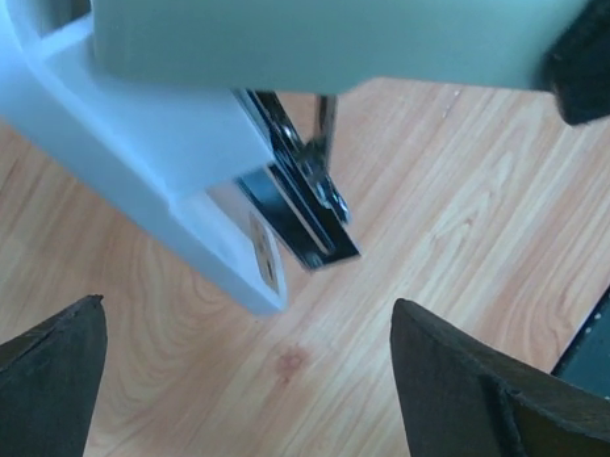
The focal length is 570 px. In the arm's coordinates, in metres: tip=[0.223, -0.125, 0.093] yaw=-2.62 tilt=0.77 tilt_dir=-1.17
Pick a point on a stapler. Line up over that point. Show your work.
Stapler: at (138, 30)
Going straight down, the gripper lands at: (222, 259)
Gap right in the image ≈ -0.022 m
Gap up in the image ≈ 0.052 m
Image right, in the arm's axes = (cos(yaw), sin(yaw)) = (cos(-2.62), sin(-2.62)) = (-0.867, -0.498)
Image up, in the arm's axes = (-sin(yaw), cos(yaw)) = (0.498, -0.867)
Move = gap right · image right + gap up · image up = -0.022 · (-0.867, -0.498) + 0.052 · (0.498, -0.867) = (0.045, -0.034) m
Target = tip + move = (0.223, -0.125) + (0.045, -0.034) = (0.268, -0.159) m
Length of the move = √(0.045² + (-0.034)²) = 0.056 m
Lined up before moving (within 0.02 m)? 0.056 ≥ 0.02, so no
